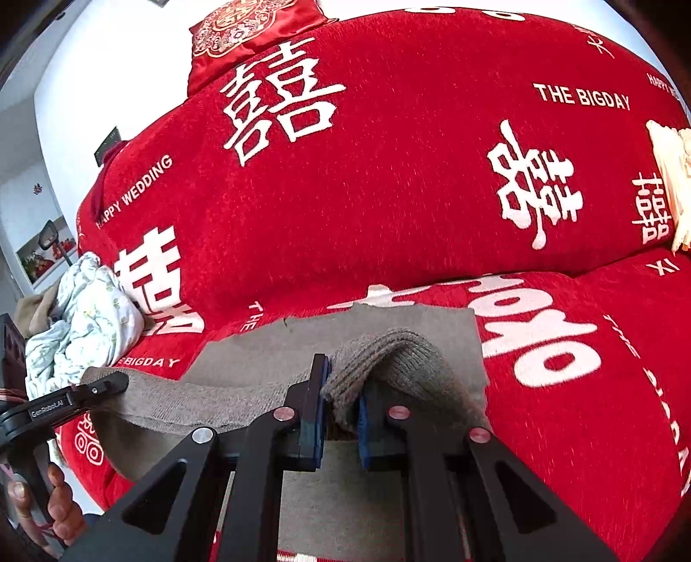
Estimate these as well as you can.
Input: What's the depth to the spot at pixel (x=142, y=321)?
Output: 601 mm
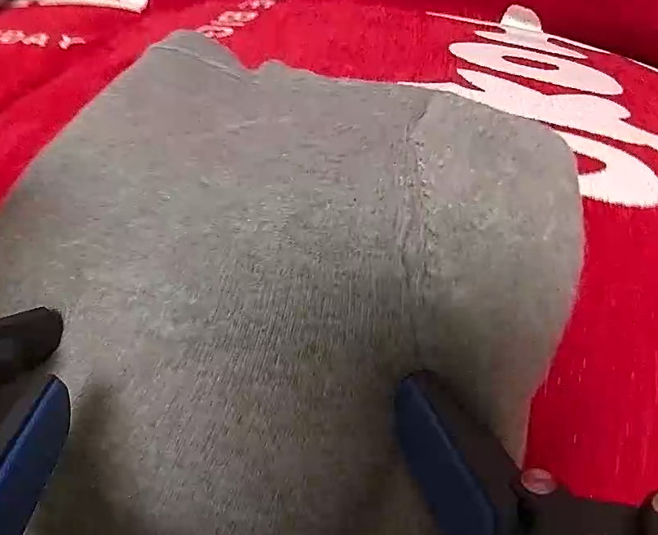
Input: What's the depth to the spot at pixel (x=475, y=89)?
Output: 292 mm
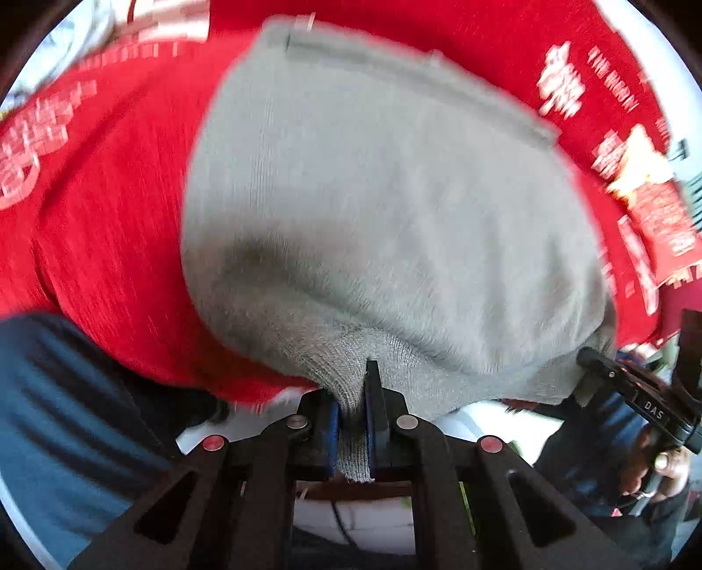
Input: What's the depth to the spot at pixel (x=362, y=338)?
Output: 117 mm
